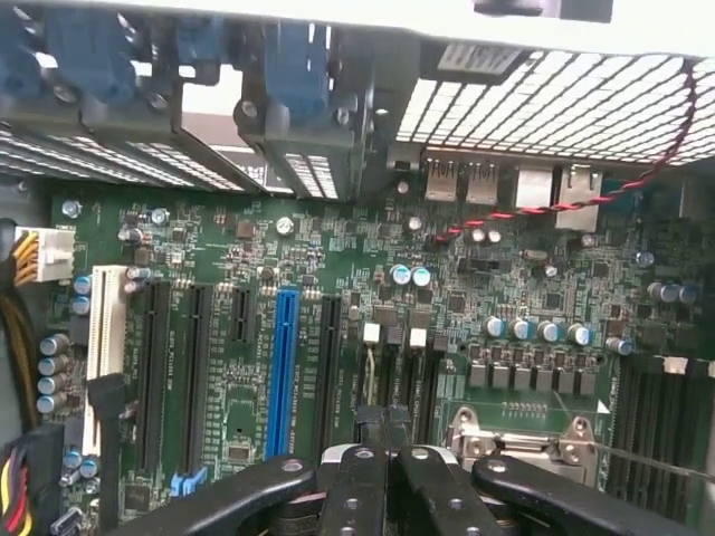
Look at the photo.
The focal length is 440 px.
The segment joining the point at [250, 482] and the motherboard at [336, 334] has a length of 11.6 centimeters.
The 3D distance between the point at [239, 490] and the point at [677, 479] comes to 22.7 centimeters.
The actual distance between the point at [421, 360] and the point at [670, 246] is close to 13.1 centimeters.
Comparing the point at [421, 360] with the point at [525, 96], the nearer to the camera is the point at [525, 96].
